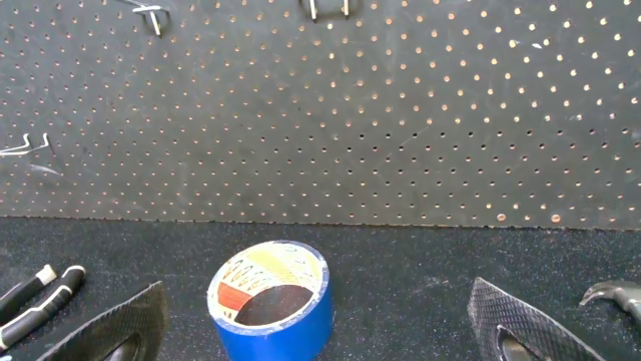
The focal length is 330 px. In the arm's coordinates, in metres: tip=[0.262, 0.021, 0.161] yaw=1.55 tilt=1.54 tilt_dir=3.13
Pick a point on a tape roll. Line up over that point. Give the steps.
Tape roll: pixel (270, 300)
Going straight down, the gripper lands: below the picture
Offset right in the picture: about -0.058 m
Offset up in the picture: about 0.126 m
Picture right, in the arm's axes = (cos(yaw), sin(yaw)) = (cos(1.55), sin(1.55)) = (0.021, 1.000)
Picture up, in the arm's axes = (-sin(yaw), cos(yaw)) = (-1.000, 0.021)
Move = offset right * picture right + offset up * picture up = -0.058 * (0.021, 1.000) + 0.126 * (-1.000, 0.021) = (-0.127, -0.055) m
Target = tip + move = (0.262, 0.021) + (-0.127, -0.055) = (0.135, -0.034) m
Distance to move = sqrt((-0.127)^2 + (-0.055)^2) = 0.138 m
Lined up to begin with (within 0.02 m)? 0.138 >= 0.02, so no
